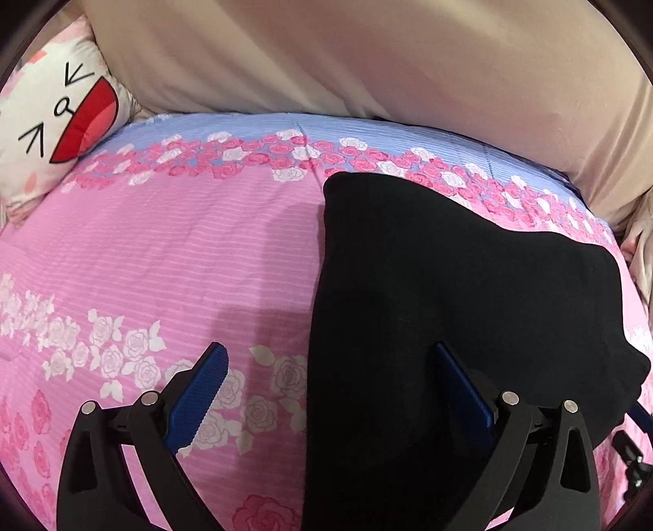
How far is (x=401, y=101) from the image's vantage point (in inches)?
12.18

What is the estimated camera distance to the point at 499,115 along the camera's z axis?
0.264 meters

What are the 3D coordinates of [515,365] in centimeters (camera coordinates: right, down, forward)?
(11.6, 5.5, 11.6)

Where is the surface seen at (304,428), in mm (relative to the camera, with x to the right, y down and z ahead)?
(-12, 82, 118)

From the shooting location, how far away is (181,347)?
0.445ft

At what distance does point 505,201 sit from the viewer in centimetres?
28.9

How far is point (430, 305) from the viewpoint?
133mm

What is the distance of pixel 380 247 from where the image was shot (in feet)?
0.494

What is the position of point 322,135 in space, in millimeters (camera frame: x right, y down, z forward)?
(-7, -200, 327)

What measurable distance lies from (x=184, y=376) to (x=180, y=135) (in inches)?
15.83

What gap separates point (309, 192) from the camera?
239 millimetres

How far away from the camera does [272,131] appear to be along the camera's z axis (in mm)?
328

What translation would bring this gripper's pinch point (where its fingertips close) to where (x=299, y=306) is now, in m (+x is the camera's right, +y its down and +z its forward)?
(-0.018, -0.014, 0.032)

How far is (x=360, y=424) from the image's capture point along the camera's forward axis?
92 millimetres

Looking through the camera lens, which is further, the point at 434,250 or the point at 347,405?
the point at 434,250

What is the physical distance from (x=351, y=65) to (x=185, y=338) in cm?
37.5

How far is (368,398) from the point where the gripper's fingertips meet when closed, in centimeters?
4.1

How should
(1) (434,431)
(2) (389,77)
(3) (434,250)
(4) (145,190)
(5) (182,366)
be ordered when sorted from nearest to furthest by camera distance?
(1) (434,431)
(5) (182,366)
(3) (434,250)
(4) (145,190)
(2) (389,77)

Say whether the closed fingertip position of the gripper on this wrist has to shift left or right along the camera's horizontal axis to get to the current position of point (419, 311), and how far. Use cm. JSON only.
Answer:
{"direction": "right", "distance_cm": 5.0}

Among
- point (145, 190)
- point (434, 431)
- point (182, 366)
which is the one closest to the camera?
point (434, 431)

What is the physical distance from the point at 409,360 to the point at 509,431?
0.209 ft

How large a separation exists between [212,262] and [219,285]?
0.075 ft

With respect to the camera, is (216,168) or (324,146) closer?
(216,168)

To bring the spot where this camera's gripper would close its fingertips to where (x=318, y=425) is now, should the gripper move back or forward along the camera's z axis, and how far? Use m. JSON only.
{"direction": "back", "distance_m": 0.032}

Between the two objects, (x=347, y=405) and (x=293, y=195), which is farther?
(x=293, y=195)

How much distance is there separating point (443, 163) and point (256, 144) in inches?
10.58

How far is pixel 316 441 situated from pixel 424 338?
72 millimetres
